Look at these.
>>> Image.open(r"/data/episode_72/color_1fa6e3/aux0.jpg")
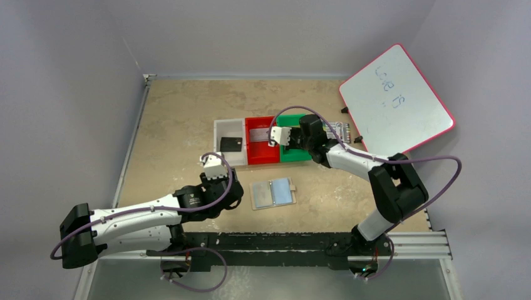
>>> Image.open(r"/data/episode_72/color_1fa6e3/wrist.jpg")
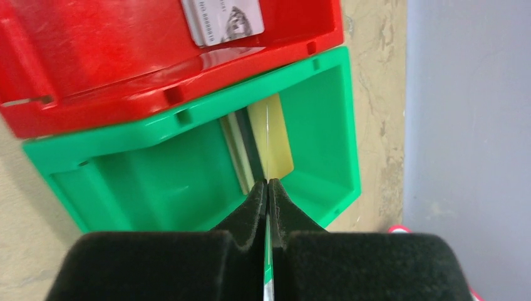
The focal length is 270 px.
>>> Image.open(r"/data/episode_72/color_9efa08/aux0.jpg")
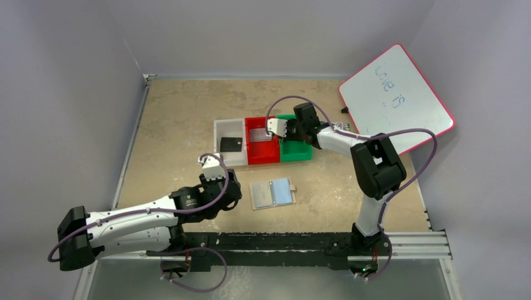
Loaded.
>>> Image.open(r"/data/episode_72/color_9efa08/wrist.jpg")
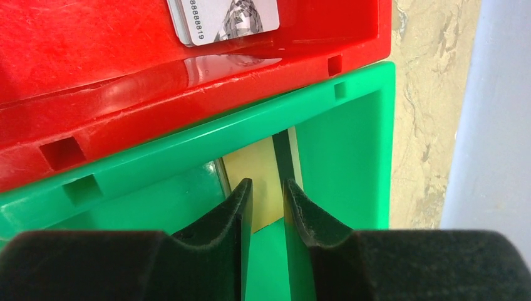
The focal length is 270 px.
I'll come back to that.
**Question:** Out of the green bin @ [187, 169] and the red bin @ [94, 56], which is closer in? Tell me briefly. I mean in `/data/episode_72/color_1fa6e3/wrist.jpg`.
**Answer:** The red bin is closest.

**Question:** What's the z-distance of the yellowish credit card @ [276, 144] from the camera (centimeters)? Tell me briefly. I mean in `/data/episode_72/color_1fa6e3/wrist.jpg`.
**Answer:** Looks like 24.6 cm.

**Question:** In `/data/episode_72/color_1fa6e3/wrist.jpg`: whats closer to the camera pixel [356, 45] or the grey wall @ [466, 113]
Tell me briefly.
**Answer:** Pixel [356, 45] is closest.

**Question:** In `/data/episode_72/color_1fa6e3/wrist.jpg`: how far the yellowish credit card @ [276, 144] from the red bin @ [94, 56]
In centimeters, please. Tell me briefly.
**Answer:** approx 14.8 cm

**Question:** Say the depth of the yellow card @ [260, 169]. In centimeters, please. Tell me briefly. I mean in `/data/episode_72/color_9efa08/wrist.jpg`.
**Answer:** I'd say 18.6 cm.

